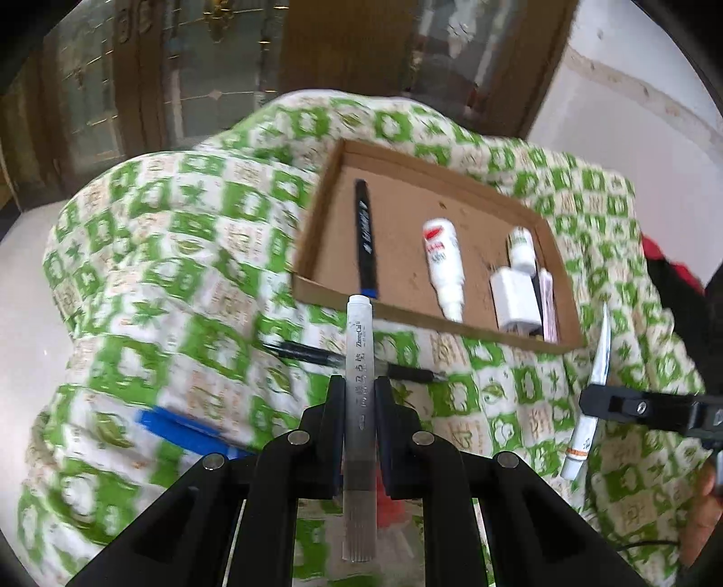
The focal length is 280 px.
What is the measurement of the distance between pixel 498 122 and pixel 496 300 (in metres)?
1.023

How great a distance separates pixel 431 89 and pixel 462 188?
2.620ft

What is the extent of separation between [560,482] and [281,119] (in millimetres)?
457

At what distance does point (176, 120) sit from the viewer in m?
0.768

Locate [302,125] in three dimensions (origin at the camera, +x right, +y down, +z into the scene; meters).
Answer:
(-0.061, -0.206, 0.254)

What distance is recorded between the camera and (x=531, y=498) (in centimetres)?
4.9

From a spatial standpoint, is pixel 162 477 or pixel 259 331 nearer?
pixel 162 477

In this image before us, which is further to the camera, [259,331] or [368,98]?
[368,98]

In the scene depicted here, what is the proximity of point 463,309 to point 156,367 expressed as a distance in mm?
245

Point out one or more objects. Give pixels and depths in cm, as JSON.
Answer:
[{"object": "grey marker", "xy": [359, 344], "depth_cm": 12.8}]

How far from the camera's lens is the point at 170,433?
9.6cm

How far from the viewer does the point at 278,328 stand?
0.207 metres

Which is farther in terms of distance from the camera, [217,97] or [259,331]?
[217,97]

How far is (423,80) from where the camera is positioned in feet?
2.378

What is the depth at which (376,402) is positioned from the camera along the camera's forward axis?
101 mm

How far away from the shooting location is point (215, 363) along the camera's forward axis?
14.1 cm

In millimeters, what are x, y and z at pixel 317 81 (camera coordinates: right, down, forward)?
(-142, -816, 726)

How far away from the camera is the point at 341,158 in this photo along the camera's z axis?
29.5 cm
